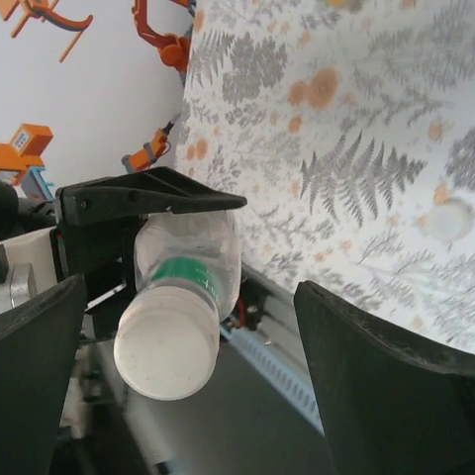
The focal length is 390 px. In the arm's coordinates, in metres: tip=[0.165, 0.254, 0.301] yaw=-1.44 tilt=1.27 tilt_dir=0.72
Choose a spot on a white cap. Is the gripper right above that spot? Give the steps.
White cap: at (166, 340)
Where the gripper would land: (189, 286)
Offset right in the picture ~ 0.001 m
Offset up in the picture ~ -0.019 m
Picture right, in the arm's axes = (cos(yaw), sin(yaw)) = (cos(-1.44), sin(-1.44)) = (0.130, -0.991)
Picture up, in the arm's axes = (-sin(yaw), cos(yaw)) = (0.991, 0.130)
Move = offset right * picture right + offset up * picture up = 0.001 * (0.130, -0.991) + (-0.019) * (0.991, 0.130) = (-0.019, -0.003) m
Target = tip + move = (0.165, 0.254) + (-0.019, -0.003) = (0.146, 0.251) m
Length of the move = sqrt((-0.019)**2 + (-0.003)**2) = 0.019 m
Lined up (within 0.02 m)? 0.019 < 0.02, so yes
